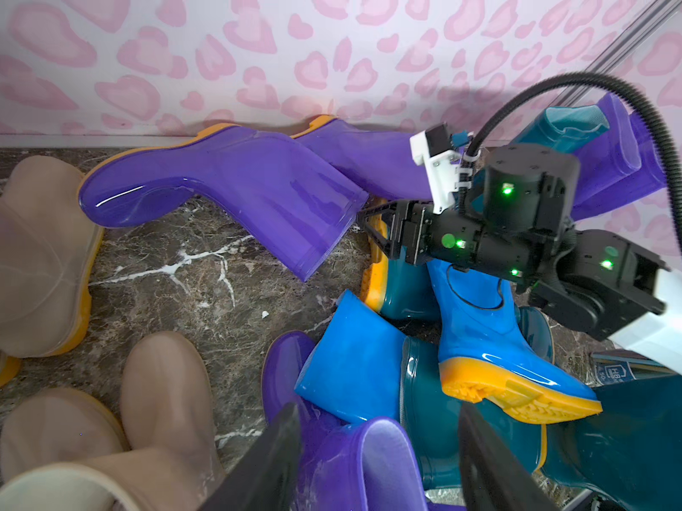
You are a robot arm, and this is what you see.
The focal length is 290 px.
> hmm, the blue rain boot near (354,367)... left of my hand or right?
Left!
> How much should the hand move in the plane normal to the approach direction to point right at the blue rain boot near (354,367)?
The sideways and vertical offset from the gripper's axis to the blue rain boot near (354,367) is 0.030 meters to the left and 0.204 meters down.
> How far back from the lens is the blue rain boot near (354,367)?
The camera is 0.374 meters from the blue rain boot near (354,367).
